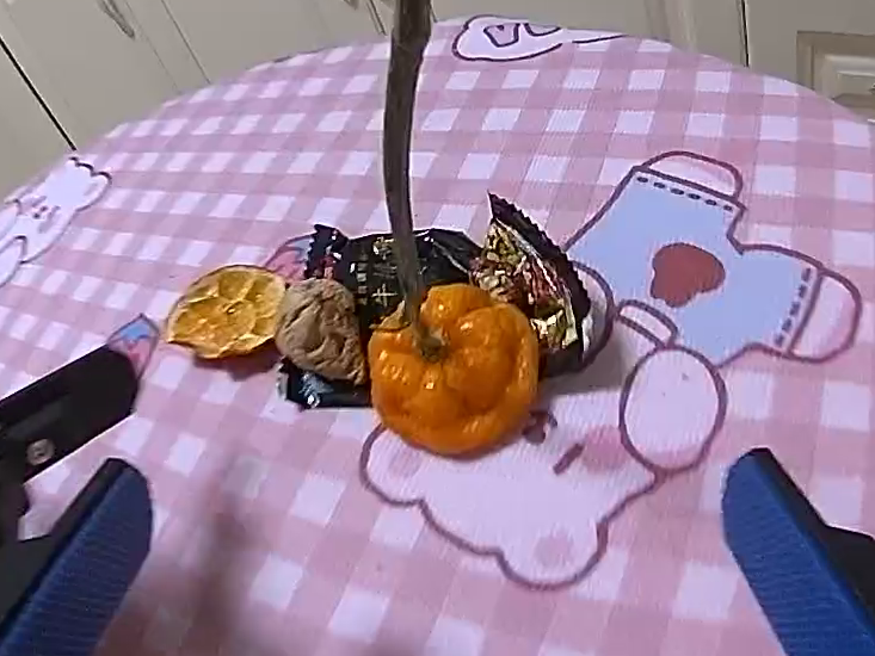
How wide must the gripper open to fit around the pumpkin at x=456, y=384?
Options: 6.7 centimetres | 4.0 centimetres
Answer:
4.0 centimetres
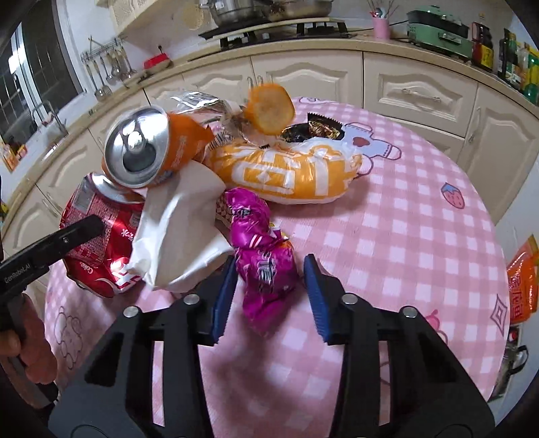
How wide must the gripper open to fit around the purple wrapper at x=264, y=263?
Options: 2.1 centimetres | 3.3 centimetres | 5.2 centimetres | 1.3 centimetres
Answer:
3.3 centimetres
